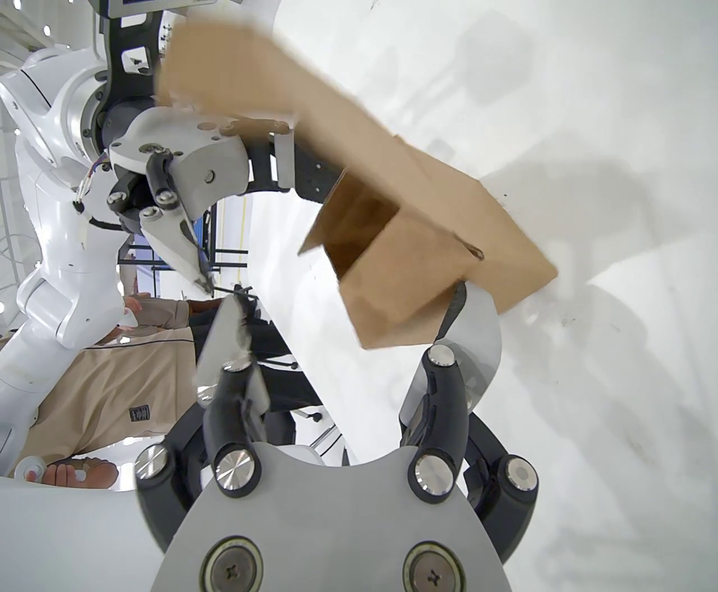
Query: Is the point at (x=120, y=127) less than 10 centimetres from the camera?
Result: no
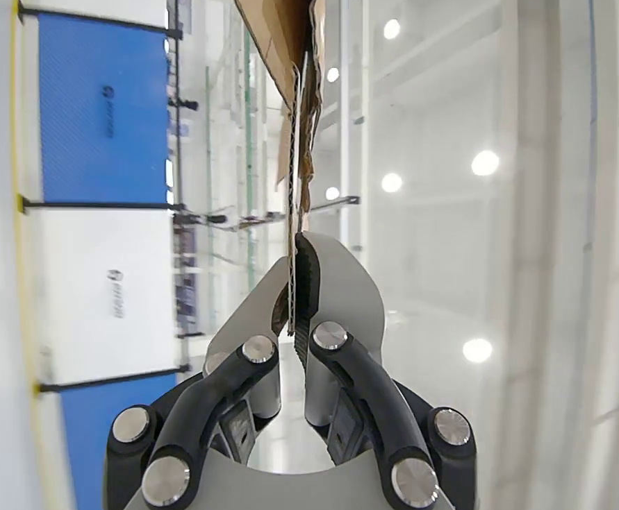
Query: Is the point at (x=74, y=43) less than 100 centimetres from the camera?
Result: no
